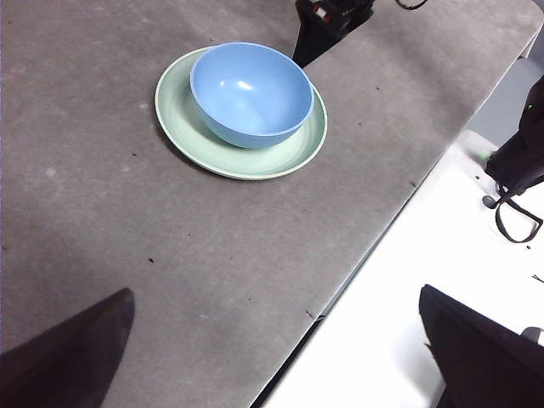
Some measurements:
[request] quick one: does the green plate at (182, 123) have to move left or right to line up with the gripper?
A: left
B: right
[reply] B: right
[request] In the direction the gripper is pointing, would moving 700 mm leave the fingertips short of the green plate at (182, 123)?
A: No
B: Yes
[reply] A: No
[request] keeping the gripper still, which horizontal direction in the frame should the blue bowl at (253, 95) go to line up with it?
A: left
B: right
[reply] B: right
